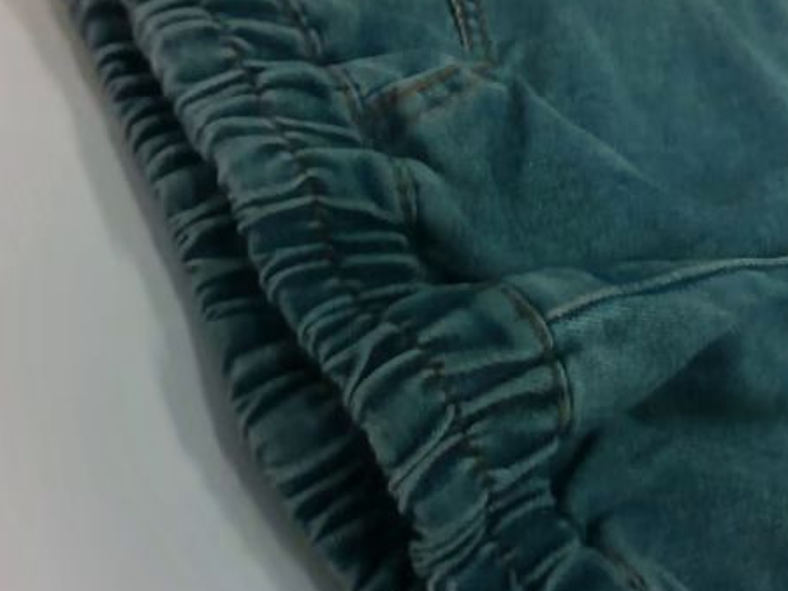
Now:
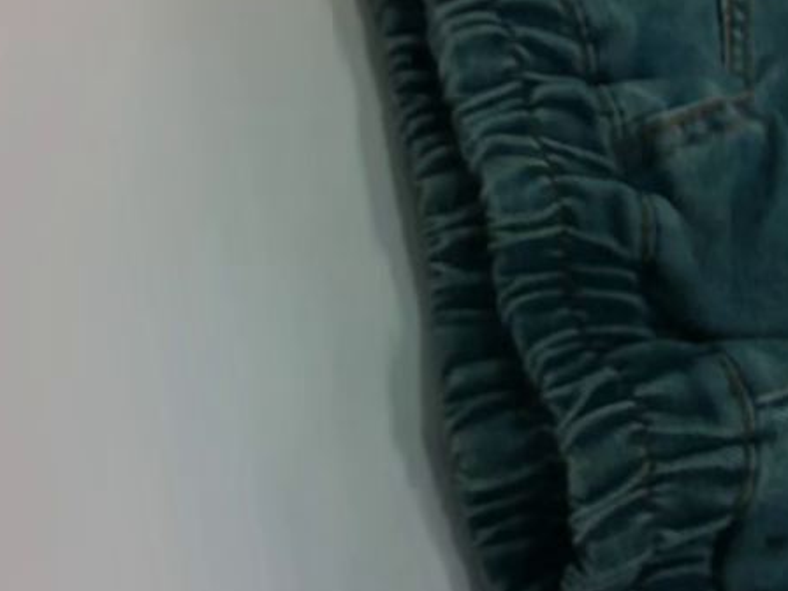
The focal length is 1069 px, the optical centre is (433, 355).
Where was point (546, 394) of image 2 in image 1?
[325, 365]
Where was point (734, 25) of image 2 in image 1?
[467, 15]
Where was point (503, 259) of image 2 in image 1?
[256, 237]
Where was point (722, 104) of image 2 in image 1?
[457, 69]
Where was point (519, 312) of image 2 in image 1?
[284, 286]
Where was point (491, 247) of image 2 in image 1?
[241, 228]
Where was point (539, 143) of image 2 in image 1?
[273, 122]
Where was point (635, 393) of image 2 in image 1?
[419, 340]
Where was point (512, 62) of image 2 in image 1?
[231, 52]
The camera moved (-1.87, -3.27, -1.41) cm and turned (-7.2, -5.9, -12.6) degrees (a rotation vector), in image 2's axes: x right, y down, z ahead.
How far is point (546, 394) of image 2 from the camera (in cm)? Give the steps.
In image 1: (325, 365)
Lens distortion: small
With the camera's turn undone = (325, 365) rotated by (7.2, 5.9, 12.6) degrees = (449, 219)
Shift in y = 219 - 394 = -175 px
Pixels from centre = 219 - 355 = -136 px
Depth = (focal length · move down - pixels from centre · move ahead) / shift = (1069 · (-3.27) - (-136) · (-1.41)) / (-175) = (-3495.63 - 191.76) / (-175) = -3687.39 / (-175) = 21.1 cm
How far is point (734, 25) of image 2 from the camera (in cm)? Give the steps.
In image 1: (467, 15)
Lens distortion: small
With the camera's turn undone = (467, 15) rotated by (7.2, 5.9, 12.6) degrees = (675, -115)
Shift in y = -115 - 25 = -140 px
Pixels from centre = -115 - 355 = -470 px
Depth = (focal length · move down - pixels from centre · move ahead) / shift = (1069 · (-3.27) - (-470) · (-1.41)) / (-140) = (-3495.63 - 662.7) / (-140) = -4158.33 / (-140) = 29.7 cm
